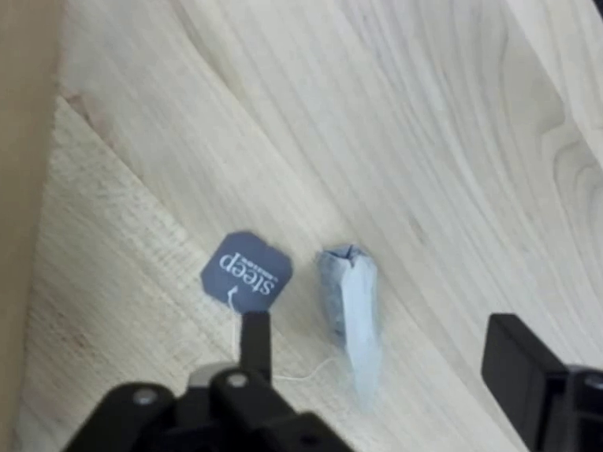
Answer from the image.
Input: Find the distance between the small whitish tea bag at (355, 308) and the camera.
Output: ~21.1cm
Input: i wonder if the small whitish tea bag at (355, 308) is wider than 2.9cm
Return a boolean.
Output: false
